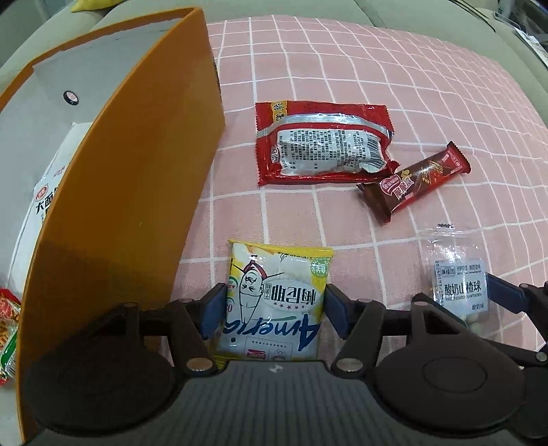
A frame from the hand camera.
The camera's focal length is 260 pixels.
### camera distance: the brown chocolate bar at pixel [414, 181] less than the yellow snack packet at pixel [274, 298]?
No.

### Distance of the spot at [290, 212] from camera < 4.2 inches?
No.

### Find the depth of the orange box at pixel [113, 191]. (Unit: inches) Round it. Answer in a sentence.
It's about 3 inches away.

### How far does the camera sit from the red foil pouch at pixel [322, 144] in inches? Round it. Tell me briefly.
About 7 inches from the camera.

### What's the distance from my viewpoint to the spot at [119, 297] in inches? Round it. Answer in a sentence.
I'd say 4 inches.

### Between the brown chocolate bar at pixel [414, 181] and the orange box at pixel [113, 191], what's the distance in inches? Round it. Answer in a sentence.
That's roughly 8 inches.

